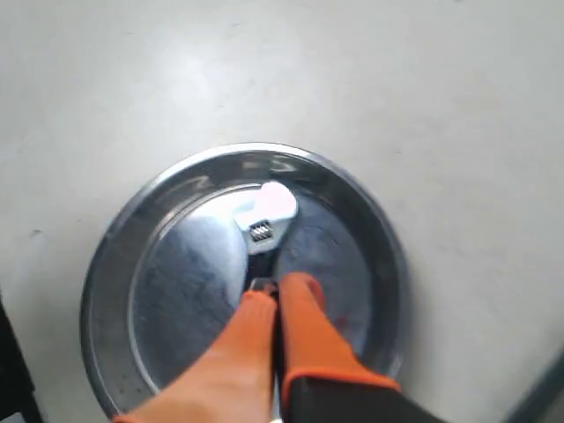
measured depth of the spot at pixel [91, 338]:
320 mm
camera proximity the spot at pixel [28, 56] vs the spot at pixel [299, 244]:
the spot at pixel [299, 244]
the spot at pixel [28, 56] distance from the spot at pixel [91, 338]:
304 mm
